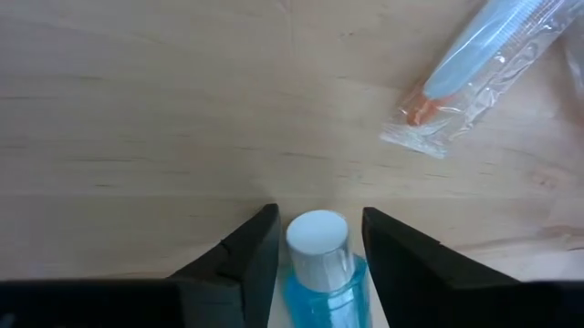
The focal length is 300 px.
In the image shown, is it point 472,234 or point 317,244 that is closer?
point 317,244

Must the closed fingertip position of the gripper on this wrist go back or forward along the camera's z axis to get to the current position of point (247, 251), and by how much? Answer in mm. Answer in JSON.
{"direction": "back", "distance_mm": 39}

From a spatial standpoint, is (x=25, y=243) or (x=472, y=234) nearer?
(x=25, y=243)

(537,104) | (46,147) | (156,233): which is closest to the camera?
(46,147)

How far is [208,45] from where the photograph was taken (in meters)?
0.08

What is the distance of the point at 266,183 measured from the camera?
101 mm

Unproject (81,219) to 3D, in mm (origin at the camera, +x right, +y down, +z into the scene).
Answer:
(-63, 16, 87)

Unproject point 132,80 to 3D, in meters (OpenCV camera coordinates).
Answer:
(-0.041, -0.022, 0.075)

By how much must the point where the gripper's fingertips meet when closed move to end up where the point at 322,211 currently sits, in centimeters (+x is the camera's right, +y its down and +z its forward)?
(0.0, -0.2, 0.1)

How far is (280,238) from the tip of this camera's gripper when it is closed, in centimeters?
1.7

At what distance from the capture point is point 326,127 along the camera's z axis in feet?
0.32

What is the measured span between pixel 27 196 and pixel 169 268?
47 mm

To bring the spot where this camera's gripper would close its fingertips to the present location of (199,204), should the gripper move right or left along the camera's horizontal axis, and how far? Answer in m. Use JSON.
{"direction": "left", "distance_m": 0.041}

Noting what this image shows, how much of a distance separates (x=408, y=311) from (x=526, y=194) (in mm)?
121

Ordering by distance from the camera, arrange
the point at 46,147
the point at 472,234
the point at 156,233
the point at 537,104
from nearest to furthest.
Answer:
the point at 46,147 → the point at 156,233 → the point at 537,104 → the point at 472,234

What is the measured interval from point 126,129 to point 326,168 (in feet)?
0.21

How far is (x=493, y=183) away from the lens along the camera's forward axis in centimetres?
13.7

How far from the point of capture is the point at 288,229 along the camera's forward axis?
4.16 inches

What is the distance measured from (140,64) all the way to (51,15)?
0.75 inches

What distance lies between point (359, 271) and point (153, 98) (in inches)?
3.59

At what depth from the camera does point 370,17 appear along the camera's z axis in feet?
0.28

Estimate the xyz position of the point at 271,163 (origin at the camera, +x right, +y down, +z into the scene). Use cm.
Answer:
(-0.8, -0.1, 9.8)

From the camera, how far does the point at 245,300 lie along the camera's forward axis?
0.203 ft

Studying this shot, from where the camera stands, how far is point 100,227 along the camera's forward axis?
9.0cm

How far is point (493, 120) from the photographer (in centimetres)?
11.9

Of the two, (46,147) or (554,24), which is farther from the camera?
(554,24)

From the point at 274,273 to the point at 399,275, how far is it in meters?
0.04
